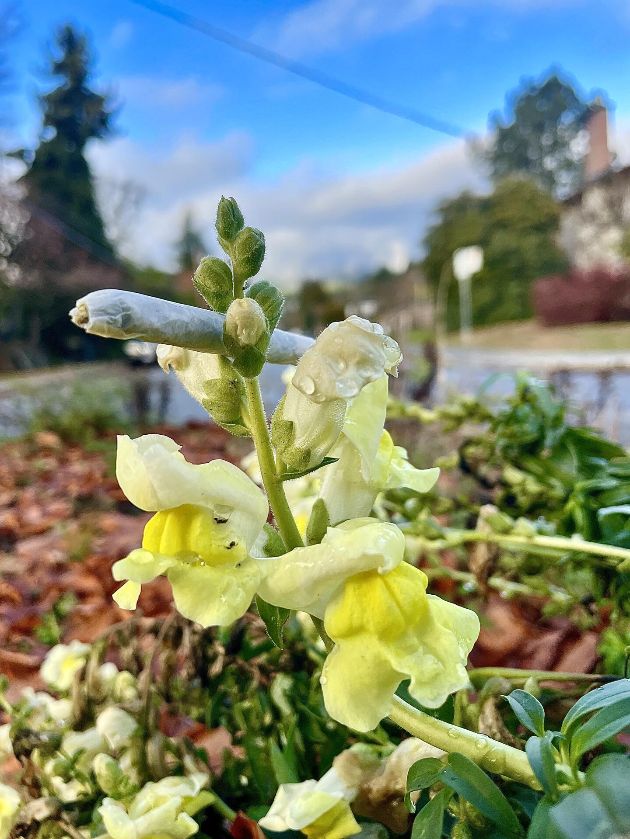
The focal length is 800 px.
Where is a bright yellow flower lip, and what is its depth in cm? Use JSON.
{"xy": [374, 621], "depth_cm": 17.2}
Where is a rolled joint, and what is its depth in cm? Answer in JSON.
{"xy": [169, 324], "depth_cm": 16.3}
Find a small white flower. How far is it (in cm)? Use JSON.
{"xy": [345, 360], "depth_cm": 17.5}
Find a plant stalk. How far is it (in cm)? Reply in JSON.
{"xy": [271, 467], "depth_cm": 18.8}
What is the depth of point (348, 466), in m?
0.21
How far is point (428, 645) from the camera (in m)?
0.17
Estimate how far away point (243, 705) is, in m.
0.28
